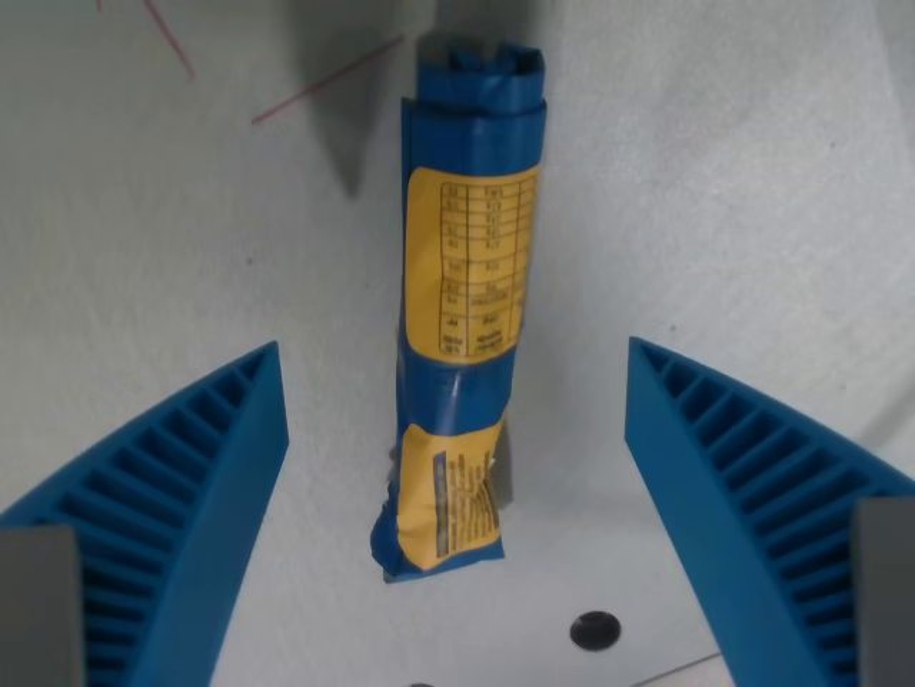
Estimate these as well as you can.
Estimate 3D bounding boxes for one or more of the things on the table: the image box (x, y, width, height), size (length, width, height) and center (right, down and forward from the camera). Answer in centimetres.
1. blue rolled plastic wrapper: [370, 46, 176, 534]; [14.8, 3.6, 3.5]; [0.0, -0.3, 23.8] cm

